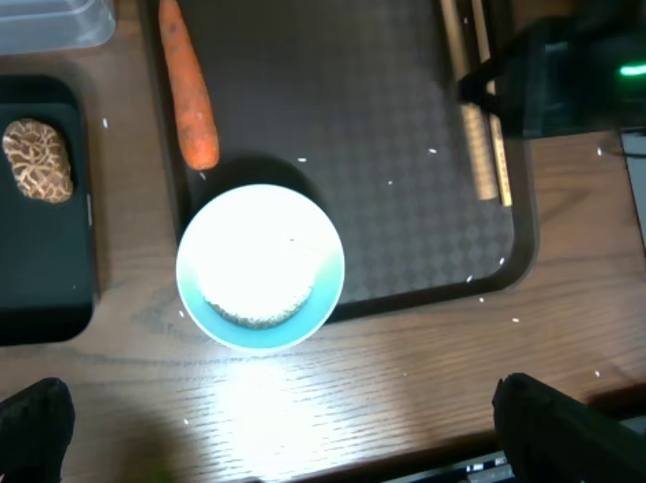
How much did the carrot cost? I can't tell the carrot's price from a photo.
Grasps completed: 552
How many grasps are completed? 552 grasps
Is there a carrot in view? Yes, there is a carrot in view.
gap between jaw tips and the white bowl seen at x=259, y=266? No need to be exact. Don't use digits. twenty-six centimetres
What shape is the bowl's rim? Round, like a circle
